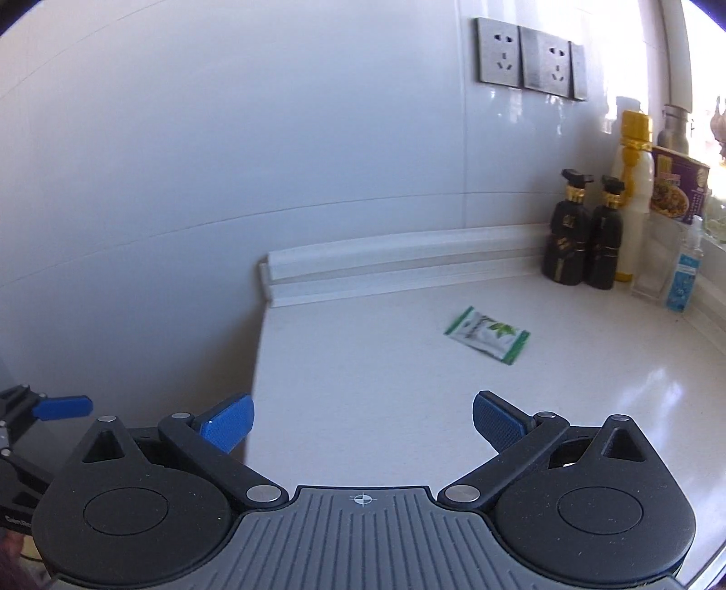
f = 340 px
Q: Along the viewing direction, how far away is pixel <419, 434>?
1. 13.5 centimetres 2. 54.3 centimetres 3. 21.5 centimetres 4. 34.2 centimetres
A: 3
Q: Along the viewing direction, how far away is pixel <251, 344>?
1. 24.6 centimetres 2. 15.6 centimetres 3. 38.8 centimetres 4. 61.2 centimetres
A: 3
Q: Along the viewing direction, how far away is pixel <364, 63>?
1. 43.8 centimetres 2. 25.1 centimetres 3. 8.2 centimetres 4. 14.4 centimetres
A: 2
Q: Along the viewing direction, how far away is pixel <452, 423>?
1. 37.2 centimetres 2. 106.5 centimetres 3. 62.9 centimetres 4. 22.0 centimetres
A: 4
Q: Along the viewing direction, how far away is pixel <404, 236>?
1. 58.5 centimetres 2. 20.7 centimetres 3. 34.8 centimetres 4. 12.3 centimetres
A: 3
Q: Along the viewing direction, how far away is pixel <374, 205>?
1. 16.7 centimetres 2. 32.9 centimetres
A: 2
